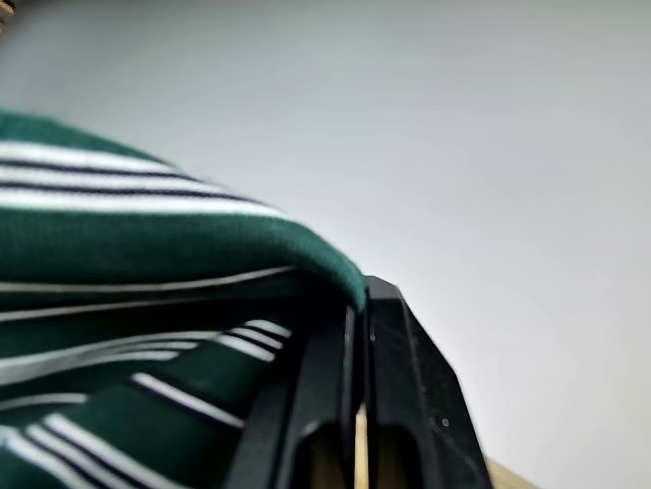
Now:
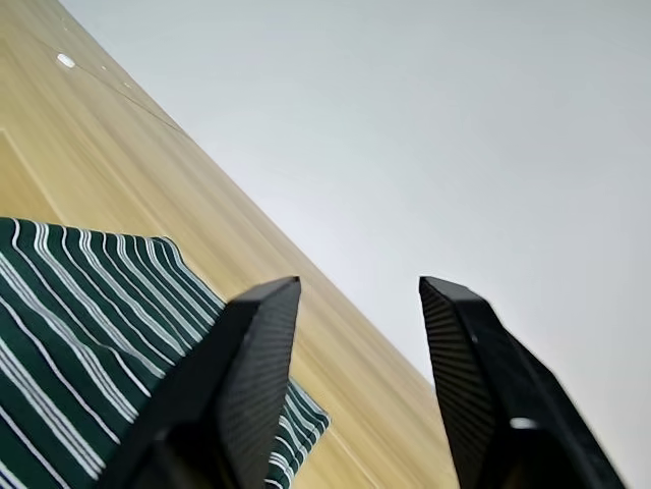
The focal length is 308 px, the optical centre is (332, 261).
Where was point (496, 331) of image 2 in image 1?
on the gripper
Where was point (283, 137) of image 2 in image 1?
hidden
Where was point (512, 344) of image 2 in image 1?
on the gripper
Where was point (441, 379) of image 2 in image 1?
on the gripper
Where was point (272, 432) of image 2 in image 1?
on the gripper
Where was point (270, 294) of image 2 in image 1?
on the gripper
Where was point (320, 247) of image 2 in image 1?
hidden
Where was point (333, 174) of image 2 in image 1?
hidden
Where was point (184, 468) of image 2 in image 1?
on the gripper
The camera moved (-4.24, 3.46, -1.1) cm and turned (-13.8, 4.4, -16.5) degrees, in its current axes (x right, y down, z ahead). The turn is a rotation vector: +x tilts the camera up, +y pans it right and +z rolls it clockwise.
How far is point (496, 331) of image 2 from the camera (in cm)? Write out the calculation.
In image 1: it moves with the camera, so can't triangulate
Estimated depth ≈ 6.5 cm
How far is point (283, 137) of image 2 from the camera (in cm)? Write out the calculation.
In image 1: hidden, so can't triangulate
Estimated depth ≈ 64.8 cm
